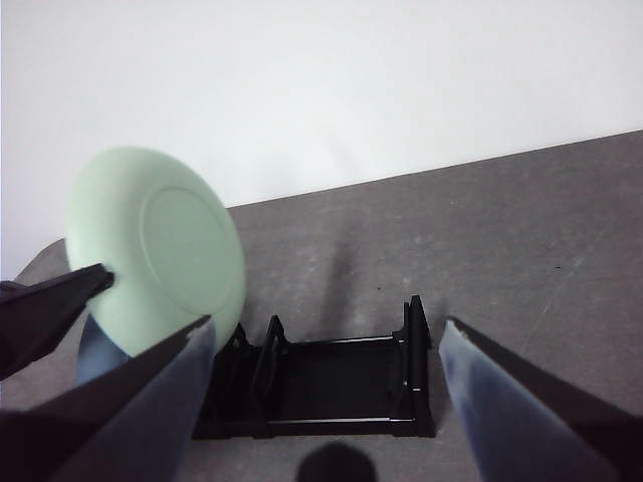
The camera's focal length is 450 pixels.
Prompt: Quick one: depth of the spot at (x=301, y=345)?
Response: 56.3 cm

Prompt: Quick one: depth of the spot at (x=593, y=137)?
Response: 76.1 cm

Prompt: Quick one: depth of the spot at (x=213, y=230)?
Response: 40.8 cm

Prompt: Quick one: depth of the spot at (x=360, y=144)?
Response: 82.7 cm

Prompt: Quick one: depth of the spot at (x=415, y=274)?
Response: 63.0 cm

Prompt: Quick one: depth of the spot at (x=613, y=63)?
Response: 68.8 cm

